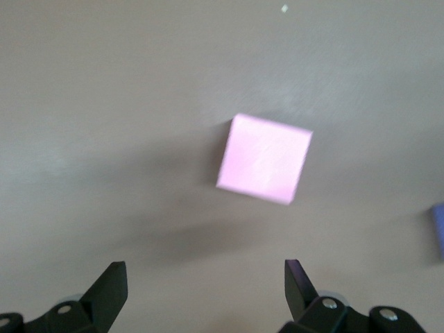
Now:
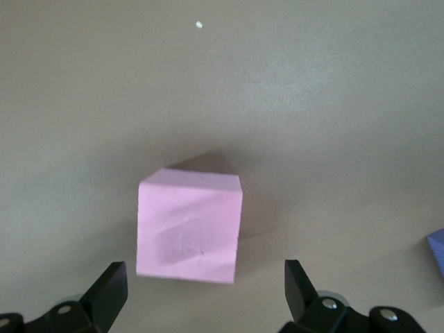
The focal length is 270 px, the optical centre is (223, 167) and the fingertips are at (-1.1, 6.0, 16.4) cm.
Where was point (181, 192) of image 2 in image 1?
[264, 127]
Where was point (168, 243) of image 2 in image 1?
[247, 164]
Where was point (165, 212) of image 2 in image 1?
[250, 140]
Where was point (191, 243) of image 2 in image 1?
[264, 166]
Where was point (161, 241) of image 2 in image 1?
[242, 162]
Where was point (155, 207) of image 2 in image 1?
[243, 135]
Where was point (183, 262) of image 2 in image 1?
[255, 180]
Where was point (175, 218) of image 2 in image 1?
[257, 145]
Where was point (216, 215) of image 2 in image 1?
[287, 149]
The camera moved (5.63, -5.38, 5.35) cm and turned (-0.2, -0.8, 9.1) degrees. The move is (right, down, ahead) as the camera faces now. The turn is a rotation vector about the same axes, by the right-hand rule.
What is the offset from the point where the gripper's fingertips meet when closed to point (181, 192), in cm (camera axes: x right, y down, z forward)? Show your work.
In image 1: (264, 127)
Lens distortion: small
With the camera's turn undone = (264, 127) rotated by (0.2, 0.8, -9.1) degrees = (261, 120)
Parallax in x = 261 - 181 = 80 px
Pixels from centre = 261 - 223 = 38 px
Depth = (focal length · move right - pixels from centre · move ahead) / parallax = (270 · 5.63 - 38 · 5.35) / 80 = (1520.1 - 203.3) / 80 = 1316.8 / 80 = 16.5 cm
Right of the camera = (x - centre x) · depth / focal length = (181 - 223) · 16.5 / 270 = -2.6 cm
Down from the camera = (y - centre y) · depth / focal length = (192 - 167) · 16.5 / 270 = 1.5 cm
Offset = (right, down, depth) - fingertips = (-2.6, 1.5, 16.5) - (-1.1, 6.0, 16.4) = (-1.5, -4.5, 0.1) cm
Between the fingers? no
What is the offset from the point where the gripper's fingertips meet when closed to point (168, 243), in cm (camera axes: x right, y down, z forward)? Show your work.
In image 1: (247, 164)
Lens distortion: small
With the camera's turn undone = (247, 164) rotated by (0.2, 0.8, -9.1) degrees = (250, 159)
Parallax in y = 159 - 243 = -84 px
Pixels from centre = 159 - 167 = -8 px
Depth = (focal length · move down - pixels from centre · move ahead) / parallax = (270 · (-5.38) - (-8) · 5.35) / (-84) = (-1452.6 - (-42.8)) / (-84) = -1409.8 / (-84) = 16.8 cm
Right of the camera = (x - centre x) · depth / focal length = (168 - 223) · 16.8 / 270 = -3.4 cm
Down from the camera = (y - centre y) · depth / focal length = (243 - 167) · 16.8 / 270 = 4.7 cm
Offset = (right, down, depth) - fingertips = (-3.4, 4.7, 16.8) - (-1.1, 6.0, 16.4) = (-2.3, -1.3, 0.4) cm
Between the fingers? maybe
